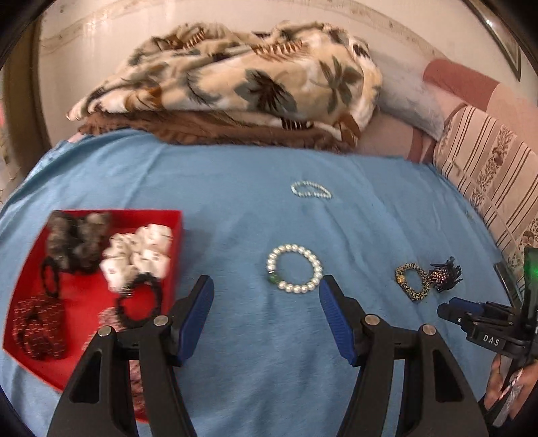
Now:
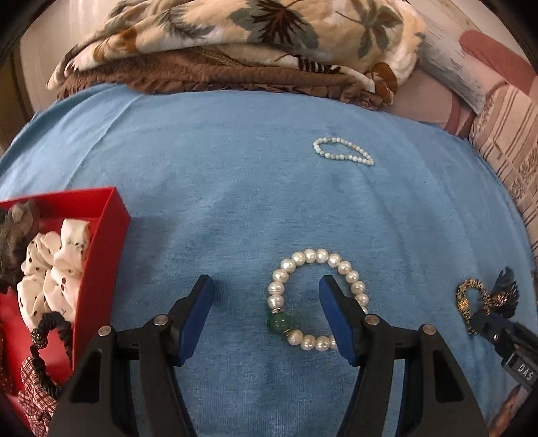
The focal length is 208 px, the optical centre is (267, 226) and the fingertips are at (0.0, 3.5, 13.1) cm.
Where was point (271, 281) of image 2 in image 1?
[268, 258]
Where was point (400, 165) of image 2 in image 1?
[353, 195]
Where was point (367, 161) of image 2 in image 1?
[326, 196]
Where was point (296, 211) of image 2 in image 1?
[281, 226]
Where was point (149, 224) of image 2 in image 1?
[197, 233]
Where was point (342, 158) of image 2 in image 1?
[309, 195]
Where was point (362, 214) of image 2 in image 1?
[321, 228]
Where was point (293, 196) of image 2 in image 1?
[279, 218]
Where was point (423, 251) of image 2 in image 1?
[366, 248]
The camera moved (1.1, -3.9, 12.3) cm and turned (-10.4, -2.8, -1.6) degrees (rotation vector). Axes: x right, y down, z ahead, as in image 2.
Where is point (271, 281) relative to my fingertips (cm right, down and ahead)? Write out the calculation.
In image 1: (268, 258)
Lens distortion: small
Corrected for the turn = (268, 258) rotated by (10.4, 2.8, 1.6) degrees = (278, 220)
Parallax in y = 220 - 281 = -61 px
Pixels from centre = 220 - 226 = -6 px
Depth = (focal length · move down - pixels from centre · move ahead) / parallax = (208 · (-3.9) - (-6) · 12.3) / (-61) = (-811.2 - (-73.8)) / (-61) = -737.4 / (-61) = 12.1 cm
Right of the camera = (x - centre x) · depth / focal length = (271 - 267) · 12.1 / 208 = 0.2 cm
Down from the camera = (y - centre y) · depth / focal length = (281 - 226) · 12.1 / 208 = 3.2 cm
From the fingertips = (right, down, depth) - fingertips = (0.2, 3.2, 12.1) - (0.0, 3.5, 13.1) = (0.2, -0.3, -1.0) cm
If I closed now, would that point be between the fingertips? yes
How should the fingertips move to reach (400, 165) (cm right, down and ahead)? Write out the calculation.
In image 1: (353, 195)
Lens distortion: too large to triangulate
Estimated depth ≈ 22.3 cm
Right of the camera ≈ 17.5 cm
Down from the camera ≈ -7.9 cm
From the fingertips = (right, down, depth) - fingertips = (17.5, -7.9, 22.3) - (0.0, 3.5, 13.1) = (17.5, -11.4, 9.2) cm
If I closed now, would that point be between the fingertips? no
